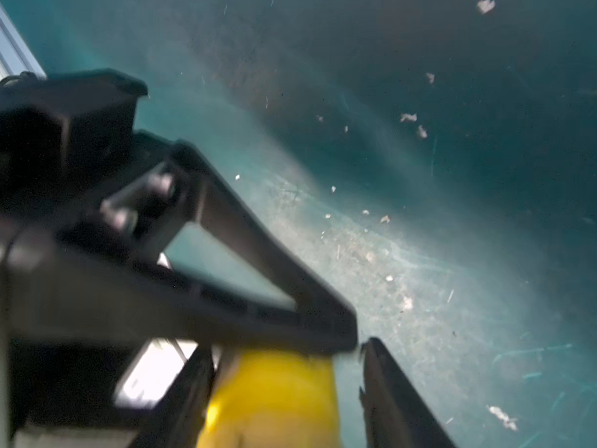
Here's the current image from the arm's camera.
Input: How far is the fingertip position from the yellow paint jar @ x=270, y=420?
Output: roughly 2.3 cm
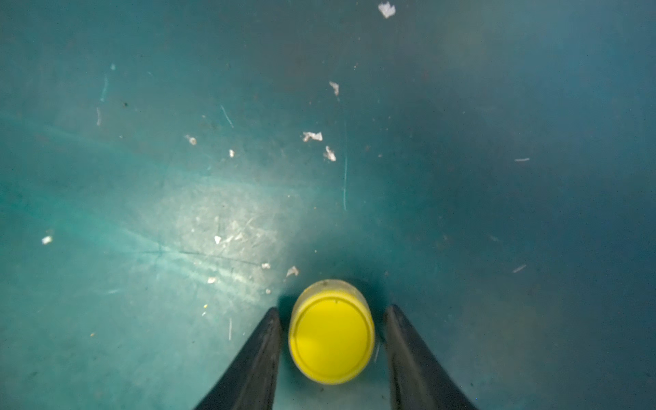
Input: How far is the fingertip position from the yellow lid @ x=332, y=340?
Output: roughly 1.1 cm
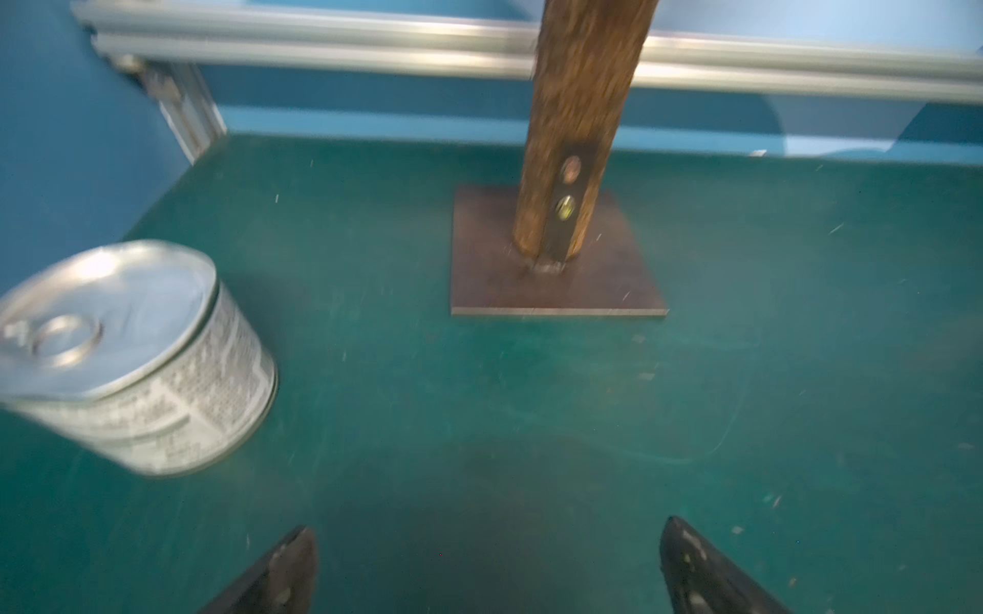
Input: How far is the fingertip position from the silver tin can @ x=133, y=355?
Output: roughly 13.6 cm
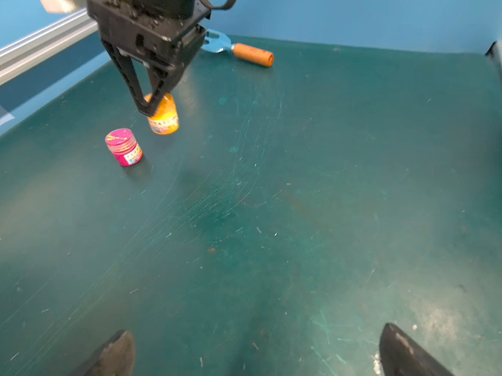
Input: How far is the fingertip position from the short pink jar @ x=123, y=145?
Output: roughly 28.0 cm
